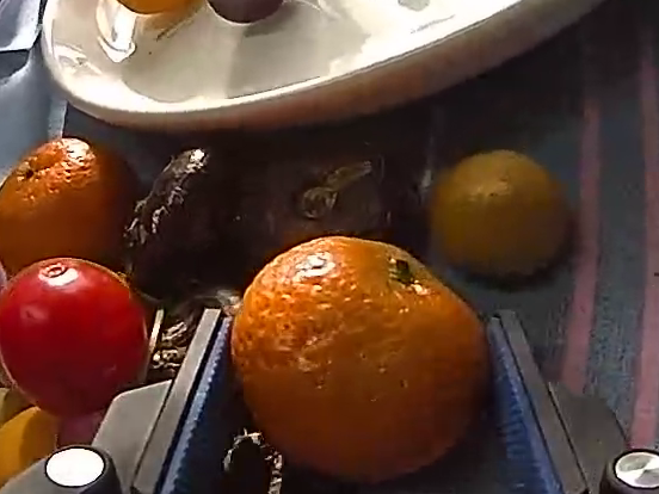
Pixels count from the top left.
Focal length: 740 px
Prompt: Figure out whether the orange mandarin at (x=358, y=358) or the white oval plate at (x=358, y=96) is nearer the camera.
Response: Should be the orange mandarin.

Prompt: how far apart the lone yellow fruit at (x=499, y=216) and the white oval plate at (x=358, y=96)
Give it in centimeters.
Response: Around 4.1 centimeters.

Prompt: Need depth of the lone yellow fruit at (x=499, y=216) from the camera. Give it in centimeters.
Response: I'd say 13.4 centimeters.

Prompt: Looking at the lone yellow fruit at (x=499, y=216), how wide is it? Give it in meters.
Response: Looks like 0.028 meters.

